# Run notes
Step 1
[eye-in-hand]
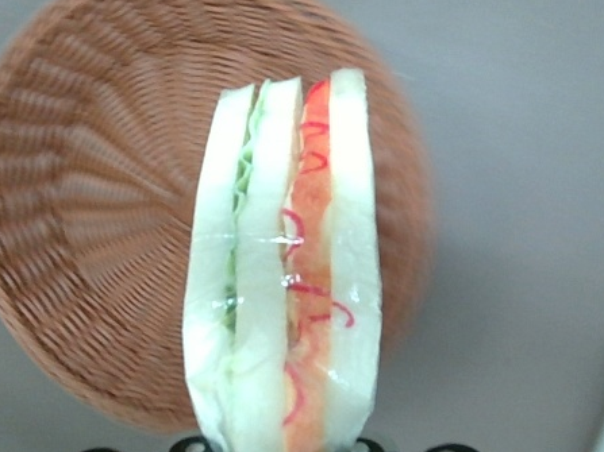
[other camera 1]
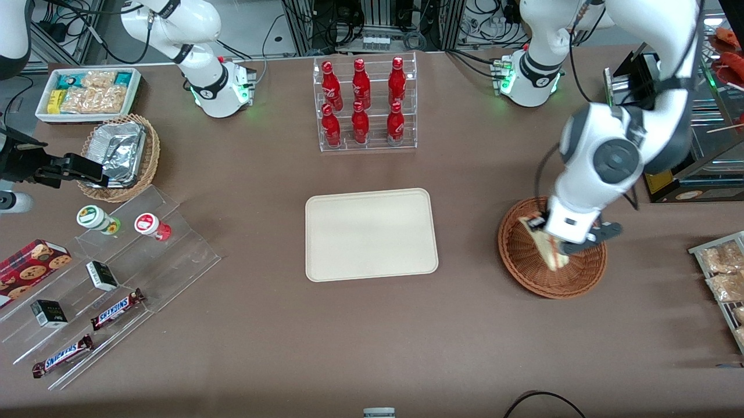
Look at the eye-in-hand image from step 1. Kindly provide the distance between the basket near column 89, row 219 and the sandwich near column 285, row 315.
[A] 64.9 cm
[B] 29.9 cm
B
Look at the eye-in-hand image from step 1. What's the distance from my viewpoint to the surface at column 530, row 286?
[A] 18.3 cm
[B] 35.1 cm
B
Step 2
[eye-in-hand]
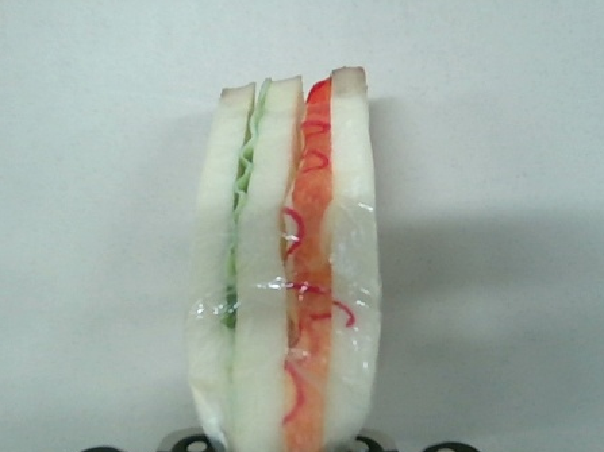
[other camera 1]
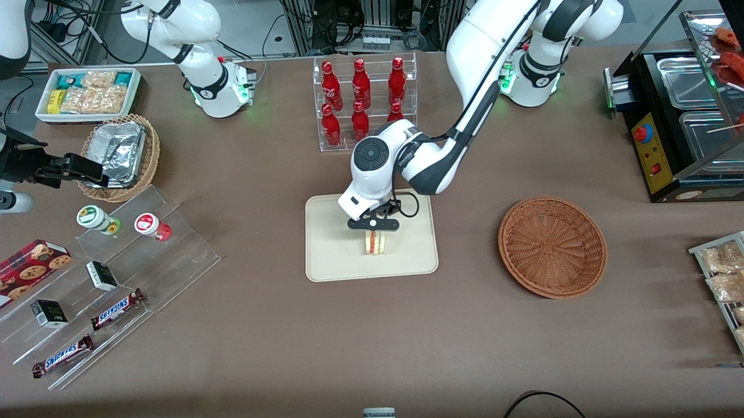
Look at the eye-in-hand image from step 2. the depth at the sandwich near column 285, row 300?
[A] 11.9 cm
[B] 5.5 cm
A
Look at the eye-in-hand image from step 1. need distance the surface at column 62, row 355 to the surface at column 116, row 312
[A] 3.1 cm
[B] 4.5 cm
B
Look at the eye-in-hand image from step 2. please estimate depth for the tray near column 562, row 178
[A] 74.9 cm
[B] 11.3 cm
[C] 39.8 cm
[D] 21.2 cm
D
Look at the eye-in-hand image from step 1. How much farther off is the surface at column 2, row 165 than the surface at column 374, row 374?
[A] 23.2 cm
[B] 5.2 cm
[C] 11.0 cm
A
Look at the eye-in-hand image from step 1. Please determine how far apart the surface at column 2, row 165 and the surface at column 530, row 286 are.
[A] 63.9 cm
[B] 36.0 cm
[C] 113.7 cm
B
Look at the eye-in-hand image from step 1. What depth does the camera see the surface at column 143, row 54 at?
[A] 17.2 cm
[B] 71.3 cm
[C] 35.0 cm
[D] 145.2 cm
C
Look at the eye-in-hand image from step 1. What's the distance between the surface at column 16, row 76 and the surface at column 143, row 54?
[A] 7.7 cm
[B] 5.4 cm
A
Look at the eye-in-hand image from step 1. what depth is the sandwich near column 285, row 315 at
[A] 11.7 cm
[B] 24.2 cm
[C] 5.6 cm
A
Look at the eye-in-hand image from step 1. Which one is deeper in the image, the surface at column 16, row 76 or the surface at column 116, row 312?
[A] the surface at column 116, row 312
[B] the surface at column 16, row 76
A
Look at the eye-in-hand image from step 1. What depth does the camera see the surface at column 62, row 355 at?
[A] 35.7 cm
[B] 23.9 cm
A
